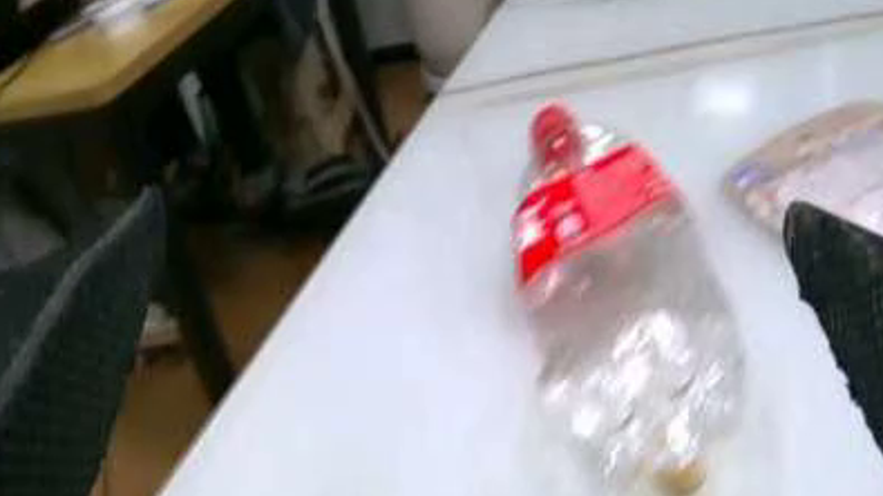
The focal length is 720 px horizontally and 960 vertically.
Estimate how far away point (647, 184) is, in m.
0.368
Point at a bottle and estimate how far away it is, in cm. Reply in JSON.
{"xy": [633, 325], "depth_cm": 32.1}
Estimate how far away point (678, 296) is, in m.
0.320
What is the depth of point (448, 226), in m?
0.477
